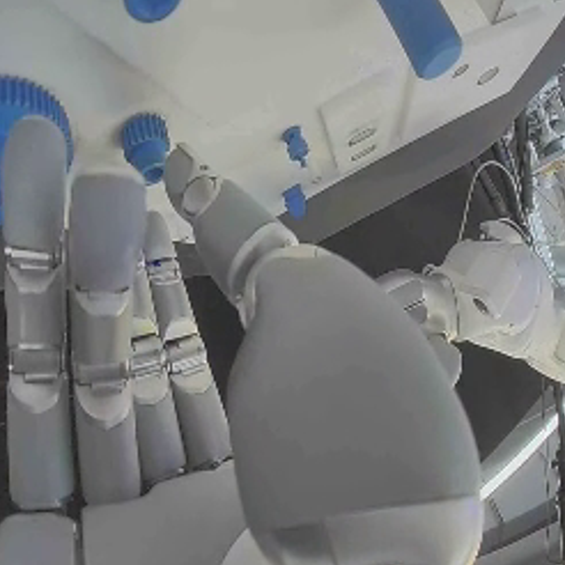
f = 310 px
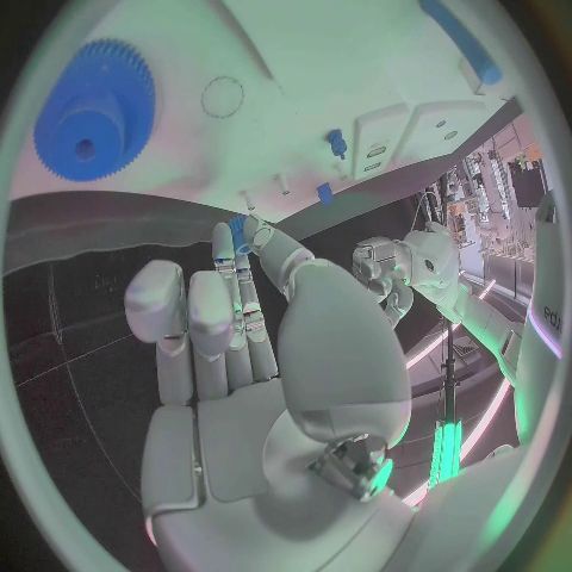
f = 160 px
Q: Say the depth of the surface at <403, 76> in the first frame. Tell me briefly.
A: Estimated at 18.4 cm.
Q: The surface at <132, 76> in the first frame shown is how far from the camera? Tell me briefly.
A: I'd say 9.7 cm.
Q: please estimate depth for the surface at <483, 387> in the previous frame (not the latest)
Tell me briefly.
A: It's roughly 124.1 cm from the lens.
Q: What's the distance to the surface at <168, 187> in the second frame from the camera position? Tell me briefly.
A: Estimated at 10.7 cm.
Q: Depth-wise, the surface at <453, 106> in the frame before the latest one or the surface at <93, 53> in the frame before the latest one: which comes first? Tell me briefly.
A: The surface at <93, 53> in the frame before the latest one sits closer.
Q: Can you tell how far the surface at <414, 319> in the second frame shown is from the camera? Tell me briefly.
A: 112.0 cm from the camera.
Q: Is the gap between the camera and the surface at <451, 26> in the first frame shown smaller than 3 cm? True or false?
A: false
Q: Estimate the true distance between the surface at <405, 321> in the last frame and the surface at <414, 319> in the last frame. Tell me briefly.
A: The distance is about 11.6 cm.
